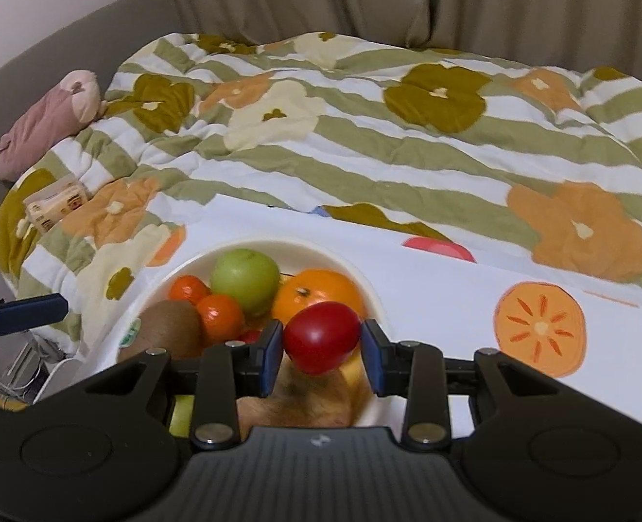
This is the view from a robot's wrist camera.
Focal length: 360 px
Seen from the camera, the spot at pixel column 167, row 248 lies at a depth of 0.348 m.
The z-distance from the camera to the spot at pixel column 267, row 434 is 0.059 m.
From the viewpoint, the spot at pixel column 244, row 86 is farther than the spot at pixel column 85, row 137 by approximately 0.146 m.
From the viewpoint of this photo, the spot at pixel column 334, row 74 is 0.921 m away.
